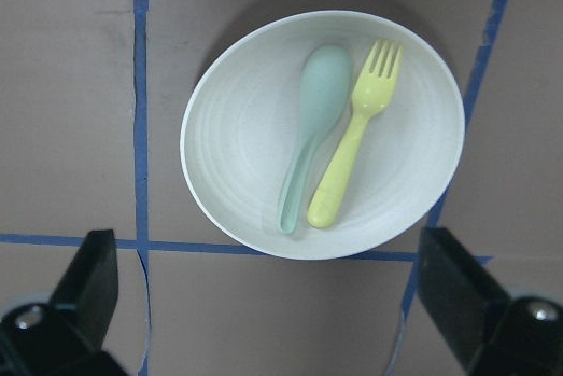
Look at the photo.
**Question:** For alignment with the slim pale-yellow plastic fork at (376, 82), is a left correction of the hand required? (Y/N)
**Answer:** N

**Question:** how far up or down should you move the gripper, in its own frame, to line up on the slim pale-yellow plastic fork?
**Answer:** 0.023 m up

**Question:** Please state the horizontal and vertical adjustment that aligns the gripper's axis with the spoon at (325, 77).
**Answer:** 0.049 m to the right, 0.026 m up

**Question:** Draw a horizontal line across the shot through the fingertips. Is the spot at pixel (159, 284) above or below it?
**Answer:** below

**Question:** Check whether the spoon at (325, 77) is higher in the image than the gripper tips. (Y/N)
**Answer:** Y

